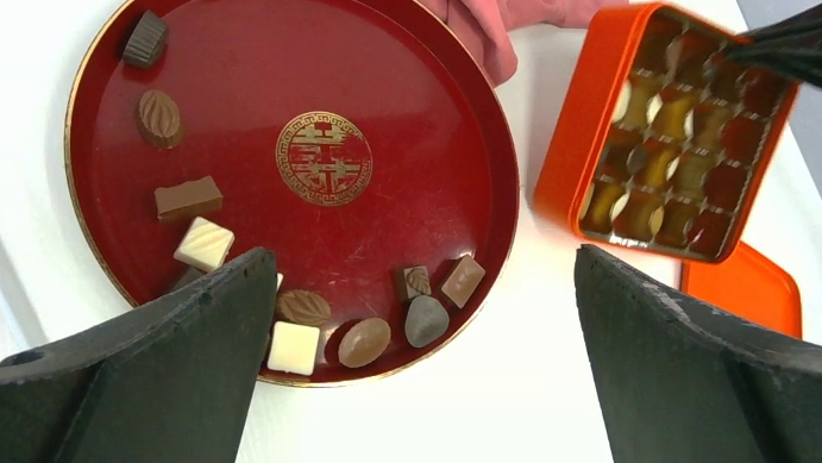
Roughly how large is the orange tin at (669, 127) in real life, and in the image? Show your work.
Actual span ≈ 18.4 cm
Edge pixels: (628, 247), (706, 21)
Span in pixels = √((706 - 628)² + (247 - 21)²) = 239 px
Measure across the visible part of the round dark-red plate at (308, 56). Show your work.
Actual span ≈ 29.3 cm
Edge pixels: (91, 45), (495, 278)
Span in pixels = √((495 - 91)² + (278 - 45)²) = 466 px
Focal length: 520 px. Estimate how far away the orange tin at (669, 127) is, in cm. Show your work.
Depth = focal length × actual span / span in pixels = 520 × 18.4 / 239 = 40.0 cm
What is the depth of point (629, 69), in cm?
39.4
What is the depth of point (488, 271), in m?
0.381
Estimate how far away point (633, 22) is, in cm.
36.2
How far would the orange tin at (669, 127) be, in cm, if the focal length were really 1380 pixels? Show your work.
Depth = focal length × actual span / span in pixels = 1380 × 18.4 / 239 = 106.2 cm
